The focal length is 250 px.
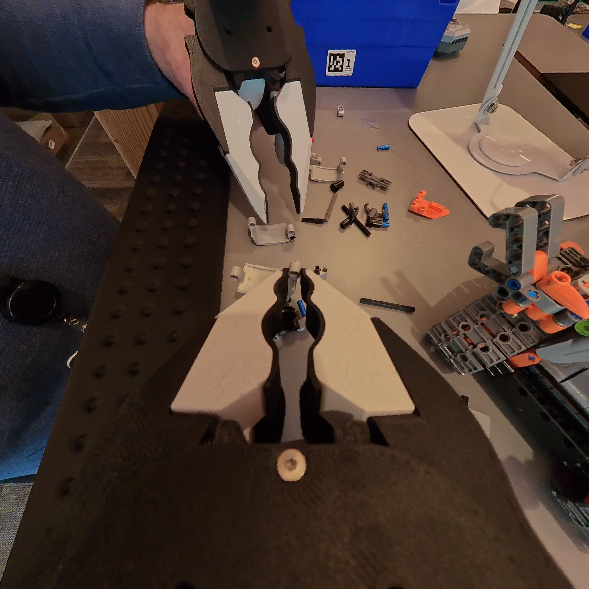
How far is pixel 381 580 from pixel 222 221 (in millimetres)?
254

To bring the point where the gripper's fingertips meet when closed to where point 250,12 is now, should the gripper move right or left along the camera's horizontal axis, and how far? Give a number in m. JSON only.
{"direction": "left", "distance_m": 0.031}

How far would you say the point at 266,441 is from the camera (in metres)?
0.171

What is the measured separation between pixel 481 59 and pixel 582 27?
98.24 inches

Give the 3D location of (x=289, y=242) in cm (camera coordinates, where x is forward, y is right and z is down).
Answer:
(25.1, -0.5, -5.3)

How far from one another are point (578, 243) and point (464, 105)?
0.263 metres

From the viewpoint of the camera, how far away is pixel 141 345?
0.587 ft

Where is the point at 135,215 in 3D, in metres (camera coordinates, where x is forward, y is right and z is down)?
(0.237, -0.152, -0.076)

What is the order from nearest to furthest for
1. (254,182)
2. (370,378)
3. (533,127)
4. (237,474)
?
(237,474) < (370,378) < (254,182) < (533,127)

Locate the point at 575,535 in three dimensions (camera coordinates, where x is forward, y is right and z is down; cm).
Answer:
(15.1, 17.2, 14.7)

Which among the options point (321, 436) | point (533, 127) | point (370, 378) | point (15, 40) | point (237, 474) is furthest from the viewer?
point (533, 127)

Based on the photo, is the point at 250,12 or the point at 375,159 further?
the point at 375,159

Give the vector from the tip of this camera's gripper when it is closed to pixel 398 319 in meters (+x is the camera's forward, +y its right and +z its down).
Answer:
(0.062, 0.090, 0.037)

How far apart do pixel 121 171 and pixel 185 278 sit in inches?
90.02

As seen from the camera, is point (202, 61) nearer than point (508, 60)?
Yes

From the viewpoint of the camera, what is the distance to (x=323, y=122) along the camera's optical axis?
1.144 feet

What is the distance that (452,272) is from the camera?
23.8cm

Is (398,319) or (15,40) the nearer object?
(398,319)

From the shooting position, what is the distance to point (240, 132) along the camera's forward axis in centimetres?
19.8

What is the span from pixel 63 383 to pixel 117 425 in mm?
227

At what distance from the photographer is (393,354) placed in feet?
0.260

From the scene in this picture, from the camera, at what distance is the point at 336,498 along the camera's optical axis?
0.045 meters

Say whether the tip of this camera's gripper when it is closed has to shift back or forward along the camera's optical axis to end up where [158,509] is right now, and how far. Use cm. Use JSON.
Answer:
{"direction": "back", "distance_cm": 10.9}

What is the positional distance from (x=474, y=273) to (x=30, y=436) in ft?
1.395

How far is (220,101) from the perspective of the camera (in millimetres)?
187

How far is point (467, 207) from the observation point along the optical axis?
278mm

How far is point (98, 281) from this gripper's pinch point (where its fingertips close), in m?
0.188
